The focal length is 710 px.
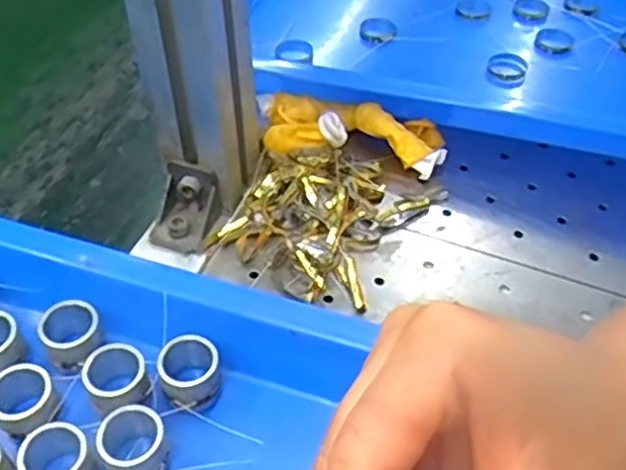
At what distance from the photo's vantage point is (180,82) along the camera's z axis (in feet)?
1.08

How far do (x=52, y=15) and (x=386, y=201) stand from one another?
0.32m

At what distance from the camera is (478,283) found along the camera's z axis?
35.7 cm

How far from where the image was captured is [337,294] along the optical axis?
1.148 ft

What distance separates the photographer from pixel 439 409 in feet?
0.54

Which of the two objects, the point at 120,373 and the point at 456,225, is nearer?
the point at 120,373

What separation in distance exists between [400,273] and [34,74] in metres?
0.29

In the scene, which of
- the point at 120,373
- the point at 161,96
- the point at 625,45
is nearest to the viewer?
the point at 120,373

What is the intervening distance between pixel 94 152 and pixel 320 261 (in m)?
0.17

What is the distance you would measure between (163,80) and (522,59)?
259mm

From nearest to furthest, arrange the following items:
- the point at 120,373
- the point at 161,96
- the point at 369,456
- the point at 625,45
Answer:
the point at 369,456 < the point at 120,373 < the point at 161,96 < the point at 625,45

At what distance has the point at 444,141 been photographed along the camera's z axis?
0.42m

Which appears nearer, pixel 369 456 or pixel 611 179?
pixel 369 456

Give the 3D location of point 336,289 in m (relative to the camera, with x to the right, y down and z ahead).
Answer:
(0.012, 0.027, 0.352)

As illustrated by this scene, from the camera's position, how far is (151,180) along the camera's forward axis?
15.83 inches

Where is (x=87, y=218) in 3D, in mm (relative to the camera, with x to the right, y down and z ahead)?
(-123, -9, 388)

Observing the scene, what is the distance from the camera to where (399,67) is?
481 millimetres

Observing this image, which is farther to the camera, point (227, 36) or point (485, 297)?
point (485, 297)

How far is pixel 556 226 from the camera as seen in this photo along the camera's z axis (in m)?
0.39

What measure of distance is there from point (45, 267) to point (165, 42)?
11.5 centimetres

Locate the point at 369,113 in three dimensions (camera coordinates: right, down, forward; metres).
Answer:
(0.033, -0.071, 0.411)

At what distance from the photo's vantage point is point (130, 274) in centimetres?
31.2

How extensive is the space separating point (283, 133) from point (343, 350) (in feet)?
0.51
